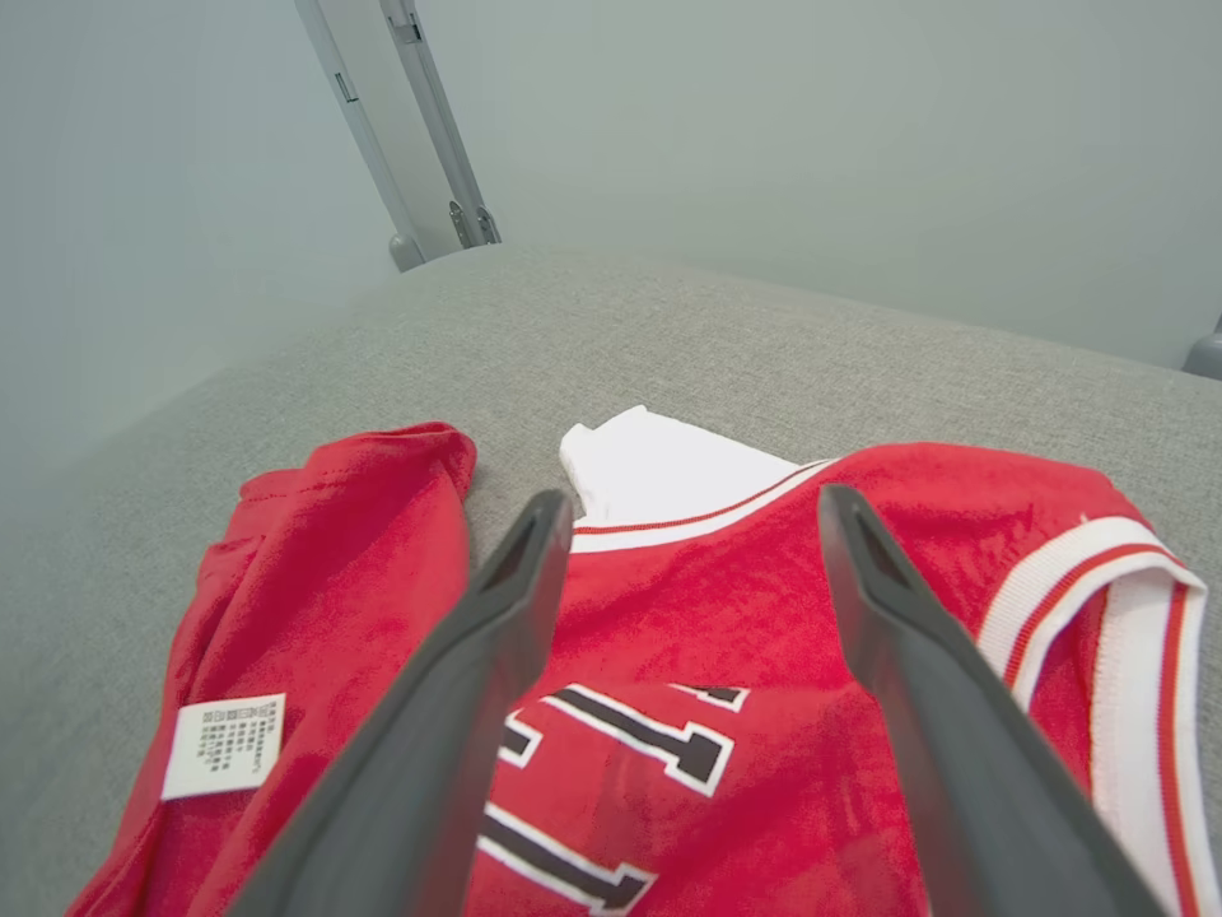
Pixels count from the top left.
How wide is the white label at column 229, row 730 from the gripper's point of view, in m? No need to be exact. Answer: About 0.03 meters.
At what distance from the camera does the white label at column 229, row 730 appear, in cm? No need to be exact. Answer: About 19 centimeters.
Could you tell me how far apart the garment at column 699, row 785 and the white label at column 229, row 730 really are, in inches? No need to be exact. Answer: About 6 inches.
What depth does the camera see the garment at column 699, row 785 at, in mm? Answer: About 150 millimeters.
